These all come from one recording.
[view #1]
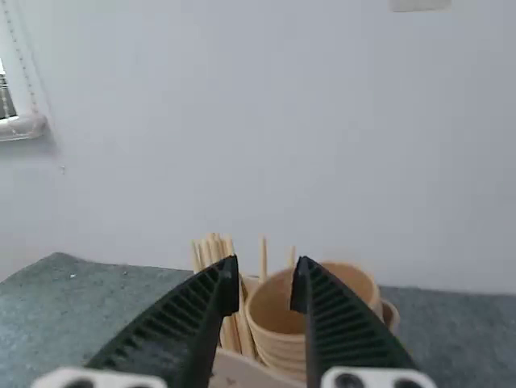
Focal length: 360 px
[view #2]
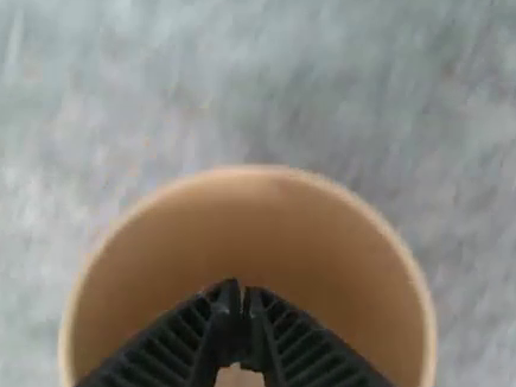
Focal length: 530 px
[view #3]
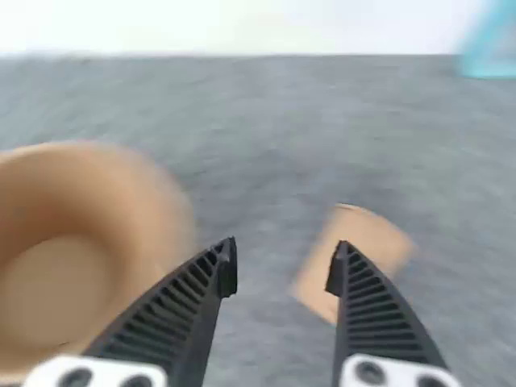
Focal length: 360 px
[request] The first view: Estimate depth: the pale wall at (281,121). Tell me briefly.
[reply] Estimated at 476 mm.
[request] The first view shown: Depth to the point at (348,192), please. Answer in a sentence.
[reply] It's about 484 mm away.
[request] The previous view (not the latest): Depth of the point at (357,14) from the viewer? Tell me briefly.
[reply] Maybe 142 mm.
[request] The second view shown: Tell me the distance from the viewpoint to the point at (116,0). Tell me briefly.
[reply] Close to 147 mm.
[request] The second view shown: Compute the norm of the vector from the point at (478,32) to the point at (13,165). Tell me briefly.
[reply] Best guess: 141 mm.
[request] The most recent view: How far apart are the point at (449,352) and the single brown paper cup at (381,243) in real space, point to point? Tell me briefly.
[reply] Somewhere around 132 mm.
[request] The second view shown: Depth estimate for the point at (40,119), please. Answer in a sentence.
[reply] I'd estimate 163 mm.
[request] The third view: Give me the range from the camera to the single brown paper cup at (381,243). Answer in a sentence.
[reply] I'd say 281 mm.
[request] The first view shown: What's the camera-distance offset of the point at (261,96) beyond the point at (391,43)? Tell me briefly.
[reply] 80 mm, approximately.
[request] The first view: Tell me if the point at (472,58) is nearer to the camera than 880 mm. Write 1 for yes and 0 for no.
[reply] 1
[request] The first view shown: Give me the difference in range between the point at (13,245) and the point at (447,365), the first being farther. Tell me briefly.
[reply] Around 464 mm deeper.
